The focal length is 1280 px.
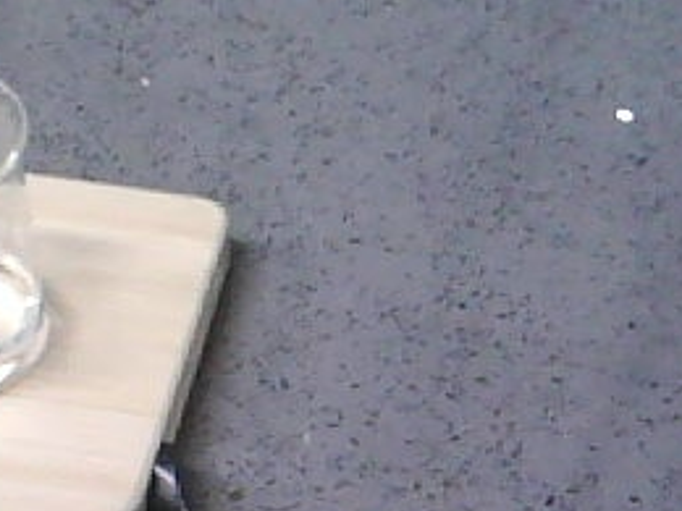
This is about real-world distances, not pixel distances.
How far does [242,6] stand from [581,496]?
0.734ft

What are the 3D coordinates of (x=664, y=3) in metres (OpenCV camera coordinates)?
(0.114, -0.089, 0.463)

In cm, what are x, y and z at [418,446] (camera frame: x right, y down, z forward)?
(1.9, 4.6, 30.7)

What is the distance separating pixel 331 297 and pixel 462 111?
9.6 centimetres

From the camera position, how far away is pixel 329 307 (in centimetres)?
34.0

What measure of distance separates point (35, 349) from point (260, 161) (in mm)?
112

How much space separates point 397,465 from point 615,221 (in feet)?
0.371

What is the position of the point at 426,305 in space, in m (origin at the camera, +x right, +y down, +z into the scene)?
(0.023, 0.013, 0.343)

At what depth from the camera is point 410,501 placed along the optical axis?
0.967 feet

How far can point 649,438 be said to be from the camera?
0.313 m

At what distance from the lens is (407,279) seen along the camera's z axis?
0.350 metres

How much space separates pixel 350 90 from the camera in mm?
414

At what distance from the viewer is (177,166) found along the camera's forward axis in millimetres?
381

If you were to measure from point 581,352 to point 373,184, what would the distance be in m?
0.084

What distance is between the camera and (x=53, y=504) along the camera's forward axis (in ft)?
0.874

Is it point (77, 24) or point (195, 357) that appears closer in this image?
point (195, 357)

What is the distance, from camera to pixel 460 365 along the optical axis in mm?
327

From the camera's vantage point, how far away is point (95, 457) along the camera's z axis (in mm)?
277

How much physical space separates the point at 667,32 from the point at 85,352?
24.9 cm
